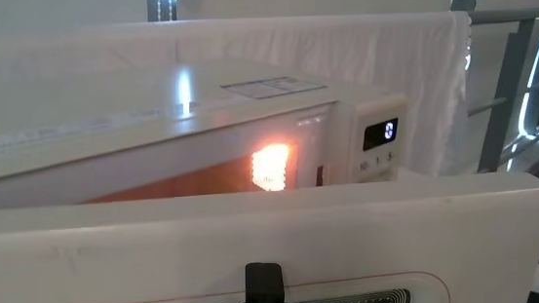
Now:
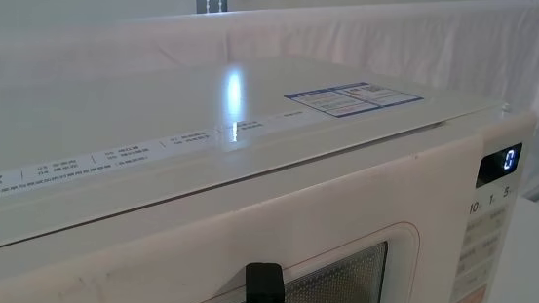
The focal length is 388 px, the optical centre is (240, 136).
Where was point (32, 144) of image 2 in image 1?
[16, 122]
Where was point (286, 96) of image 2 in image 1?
[221, 87]
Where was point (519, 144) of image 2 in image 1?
[396, 119]
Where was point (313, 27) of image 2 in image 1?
[252, 35]
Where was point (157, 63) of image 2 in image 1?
[113, 65]
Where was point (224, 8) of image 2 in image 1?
[174, 17]
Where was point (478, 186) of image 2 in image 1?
[365, 149]
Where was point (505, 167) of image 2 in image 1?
[386, 136]
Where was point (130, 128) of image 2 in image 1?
[95, 110]
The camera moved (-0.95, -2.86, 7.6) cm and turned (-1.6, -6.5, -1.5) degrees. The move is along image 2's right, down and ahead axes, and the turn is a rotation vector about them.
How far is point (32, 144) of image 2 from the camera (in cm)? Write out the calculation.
Same point in image 1: (16, 122)
Lens distortion: small
With the camera's turn undone = (16, 122) rotated by (1.6, 6.5, 1.5) degrees = (72, 107)
Shift in x = 72 - 32 = 40 px
Pixels from centre = 72 - 240 = -168 px
Depth = (focal length × move right - pixels from centre × move ahead) / shift = (388 × (-0.95) - (-168) × 7.6) / 40 = (-368.6 - (-1276.8)) / 40 = 908.2 / 40 = 22.7 cm
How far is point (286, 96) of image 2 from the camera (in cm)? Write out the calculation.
Same point in image 1: (221, 87)
Lens distortion: small
With the camera's turn undone = (221, 87) rotated by (1.6, 6.5, 1.5) degrees = (267, 76)
Shift in y = 76 - 96 = -20 px
Pixels from centre = 76 - 136 = -60 px
Depth = (focal length × move down - pixels from centre × move ahead) / shift = (388 × (-2.86) - (-60) × 7.6) / (-20) = (-1109.68 - (-456)) / (-20) = -653.68 / (-20) = 32.7 cm
